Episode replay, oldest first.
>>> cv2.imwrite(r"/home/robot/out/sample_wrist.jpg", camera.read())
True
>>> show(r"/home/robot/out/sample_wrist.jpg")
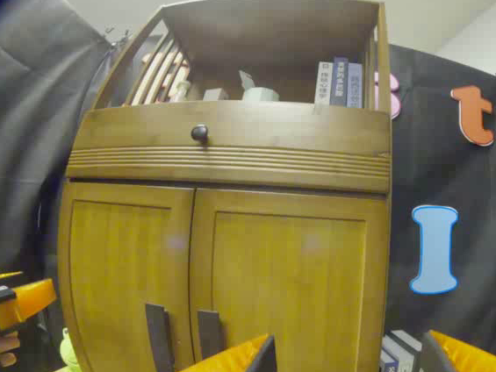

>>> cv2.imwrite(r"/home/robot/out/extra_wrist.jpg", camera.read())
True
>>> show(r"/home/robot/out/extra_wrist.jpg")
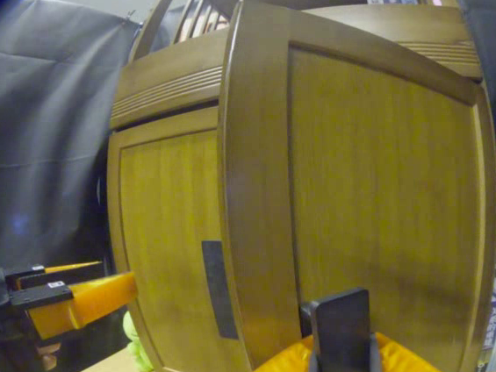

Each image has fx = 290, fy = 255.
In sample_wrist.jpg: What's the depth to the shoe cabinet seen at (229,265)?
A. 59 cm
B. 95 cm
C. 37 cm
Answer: C.
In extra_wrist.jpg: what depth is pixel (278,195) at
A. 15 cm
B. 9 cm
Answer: A.
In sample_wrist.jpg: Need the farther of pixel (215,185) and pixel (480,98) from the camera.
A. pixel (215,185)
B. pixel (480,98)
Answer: B.
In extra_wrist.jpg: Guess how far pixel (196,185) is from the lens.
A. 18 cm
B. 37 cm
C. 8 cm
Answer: B.
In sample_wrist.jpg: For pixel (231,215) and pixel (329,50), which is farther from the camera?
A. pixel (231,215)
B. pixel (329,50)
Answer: B.
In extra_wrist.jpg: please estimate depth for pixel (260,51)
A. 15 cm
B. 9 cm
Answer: A.
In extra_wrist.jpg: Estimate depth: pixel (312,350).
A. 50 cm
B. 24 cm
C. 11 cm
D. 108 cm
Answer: C.
